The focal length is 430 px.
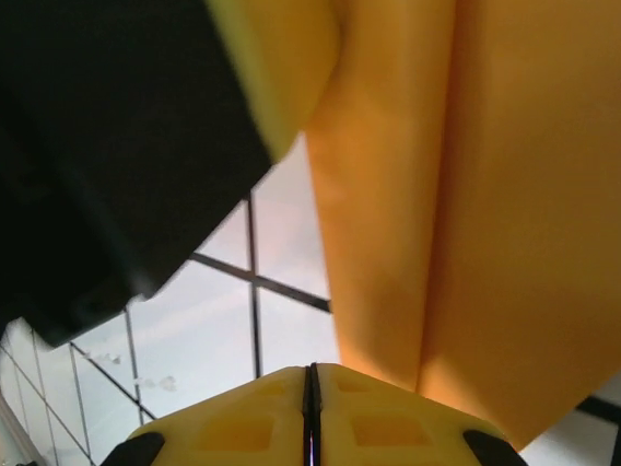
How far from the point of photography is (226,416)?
0.070 metres

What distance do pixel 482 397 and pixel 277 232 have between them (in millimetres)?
68

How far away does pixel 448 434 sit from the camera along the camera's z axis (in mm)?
63

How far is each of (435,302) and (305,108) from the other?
5.1 centimetres

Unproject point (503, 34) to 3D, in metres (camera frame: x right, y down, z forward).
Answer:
(0.034, -0.035, 0.076)

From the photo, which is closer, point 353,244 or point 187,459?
point 187,459

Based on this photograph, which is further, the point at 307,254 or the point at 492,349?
the point at 307,254

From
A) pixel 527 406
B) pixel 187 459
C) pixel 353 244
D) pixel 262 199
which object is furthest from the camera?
pixel 262 199

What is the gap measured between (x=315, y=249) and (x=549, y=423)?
65 mm

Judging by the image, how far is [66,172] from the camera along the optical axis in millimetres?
65

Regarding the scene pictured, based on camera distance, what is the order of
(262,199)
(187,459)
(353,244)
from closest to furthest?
(187,459) → (353,244) → (262,199)

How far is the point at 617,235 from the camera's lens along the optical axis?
0.071 m

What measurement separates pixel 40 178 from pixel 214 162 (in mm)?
28

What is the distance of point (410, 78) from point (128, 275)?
0.067 meters

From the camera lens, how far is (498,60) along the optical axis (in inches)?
3.03

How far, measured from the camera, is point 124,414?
252 mm

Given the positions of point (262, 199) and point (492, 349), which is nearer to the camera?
point (492, 349)

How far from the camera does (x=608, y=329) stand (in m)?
0.075

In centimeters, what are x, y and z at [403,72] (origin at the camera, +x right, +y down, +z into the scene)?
(1.9, -3.3, 8.8)

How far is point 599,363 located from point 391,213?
48mm

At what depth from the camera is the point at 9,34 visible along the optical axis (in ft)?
0.178

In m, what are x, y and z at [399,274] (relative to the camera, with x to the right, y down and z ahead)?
(0.021, 0.009, 0.101)

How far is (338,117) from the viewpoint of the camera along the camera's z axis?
10.3cm
